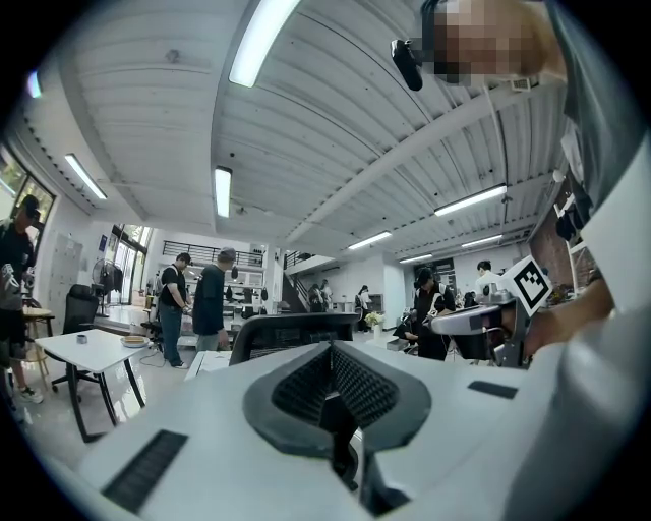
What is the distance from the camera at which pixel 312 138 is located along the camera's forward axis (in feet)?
4.828

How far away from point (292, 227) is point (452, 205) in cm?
331.8

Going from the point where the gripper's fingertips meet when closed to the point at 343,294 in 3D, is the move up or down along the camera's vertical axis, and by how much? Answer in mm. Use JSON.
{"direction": "down", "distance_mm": 1120}

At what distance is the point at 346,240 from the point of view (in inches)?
177.93

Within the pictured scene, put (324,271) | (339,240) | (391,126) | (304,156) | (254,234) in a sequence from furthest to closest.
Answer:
(324,271) > (339,240) > (254,234) > (304,156) > (391,126)

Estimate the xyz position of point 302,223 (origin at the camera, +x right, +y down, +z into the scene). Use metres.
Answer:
(-0.575, -0.871, 3.394)

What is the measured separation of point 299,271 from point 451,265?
574.7 centimetres

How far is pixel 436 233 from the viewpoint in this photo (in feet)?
12.399

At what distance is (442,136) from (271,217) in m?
3.232

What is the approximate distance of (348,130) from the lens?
1.361m

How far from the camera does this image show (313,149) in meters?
1.609

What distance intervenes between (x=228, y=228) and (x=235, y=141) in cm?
267.6

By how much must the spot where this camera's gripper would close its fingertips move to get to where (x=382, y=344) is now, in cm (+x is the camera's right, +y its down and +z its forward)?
(58.1, 83.6, 136.7)

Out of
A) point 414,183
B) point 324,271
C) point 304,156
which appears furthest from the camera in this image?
point 324,271

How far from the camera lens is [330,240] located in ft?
14.816

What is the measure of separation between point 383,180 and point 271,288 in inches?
136.95

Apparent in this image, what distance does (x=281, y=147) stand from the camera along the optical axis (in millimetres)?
1548

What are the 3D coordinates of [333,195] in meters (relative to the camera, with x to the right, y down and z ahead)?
(0.086, -1.099, 2.438)

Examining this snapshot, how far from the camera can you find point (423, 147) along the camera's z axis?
4.329 ft

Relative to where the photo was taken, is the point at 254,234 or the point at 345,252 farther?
the point at 345,252

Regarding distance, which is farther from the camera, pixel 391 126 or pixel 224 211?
pixel 224 211

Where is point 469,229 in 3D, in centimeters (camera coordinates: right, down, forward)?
(399.2, -91.1, 337.8)

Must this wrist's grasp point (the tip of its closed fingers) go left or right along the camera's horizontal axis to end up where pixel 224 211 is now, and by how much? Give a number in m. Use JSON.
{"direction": "left", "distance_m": 1.695}

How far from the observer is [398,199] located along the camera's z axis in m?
2.550

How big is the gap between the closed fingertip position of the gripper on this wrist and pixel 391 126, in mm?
2009

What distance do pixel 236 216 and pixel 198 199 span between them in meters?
0.864

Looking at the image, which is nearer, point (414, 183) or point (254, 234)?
point (414, 183)
